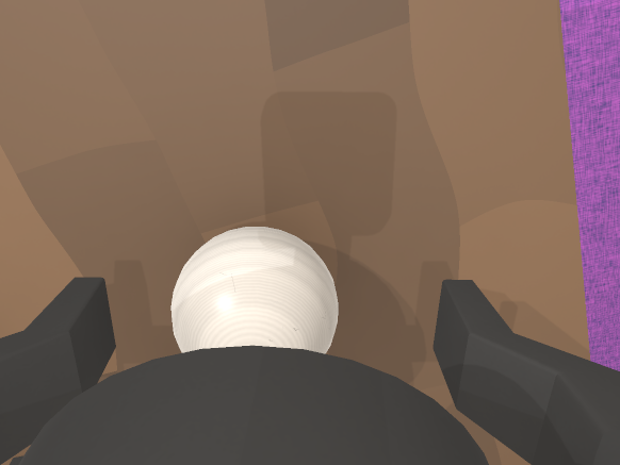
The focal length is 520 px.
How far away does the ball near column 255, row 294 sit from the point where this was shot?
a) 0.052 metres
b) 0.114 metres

b)

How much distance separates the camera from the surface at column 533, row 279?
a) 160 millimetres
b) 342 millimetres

a)

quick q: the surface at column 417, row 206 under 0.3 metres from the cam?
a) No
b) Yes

b)

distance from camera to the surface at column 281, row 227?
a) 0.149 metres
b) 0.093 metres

a)

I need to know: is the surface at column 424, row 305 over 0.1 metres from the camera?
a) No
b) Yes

b)

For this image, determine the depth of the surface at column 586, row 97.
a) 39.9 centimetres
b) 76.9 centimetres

b)

